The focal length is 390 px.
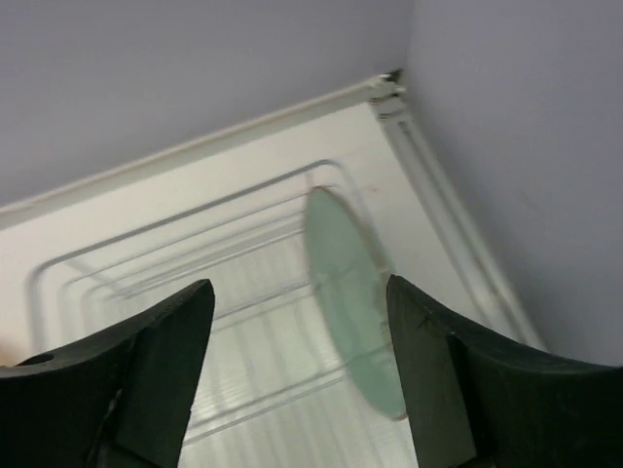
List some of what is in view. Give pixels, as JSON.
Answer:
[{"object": "green plate", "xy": [350, 302]}]

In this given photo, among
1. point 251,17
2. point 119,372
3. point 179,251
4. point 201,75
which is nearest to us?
point 119,372

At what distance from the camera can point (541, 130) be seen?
0.32 m

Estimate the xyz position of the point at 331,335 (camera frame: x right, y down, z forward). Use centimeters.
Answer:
(2.0, 10.9, 42.4)

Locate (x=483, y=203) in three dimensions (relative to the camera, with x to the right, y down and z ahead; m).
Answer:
(0.197, -0.039, 0.444)

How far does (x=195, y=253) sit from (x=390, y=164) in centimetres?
27.1

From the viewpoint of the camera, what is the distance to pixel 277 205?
48.3 cm

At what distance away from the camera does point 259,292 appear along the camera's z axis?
44.5 cm

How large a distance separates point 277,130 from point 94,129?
0.22m

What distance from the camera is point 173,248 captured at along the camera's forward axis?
0.47 m

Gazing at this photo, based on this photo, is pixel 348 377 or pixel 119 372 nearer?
pixel 119 372

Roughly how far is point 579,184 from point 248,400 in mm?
367

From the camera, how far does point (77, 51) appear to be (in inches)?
14.00

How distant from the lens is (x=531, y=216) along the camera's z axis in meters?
0.37

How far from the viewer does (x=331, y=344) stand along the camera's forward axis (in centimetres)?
42.1

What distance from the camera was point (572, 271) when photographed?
13.51 inches

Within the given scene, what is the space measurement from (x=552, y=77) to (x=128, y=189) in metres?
0.48

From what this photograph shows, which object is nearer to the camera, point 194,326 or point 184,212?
point 194,326
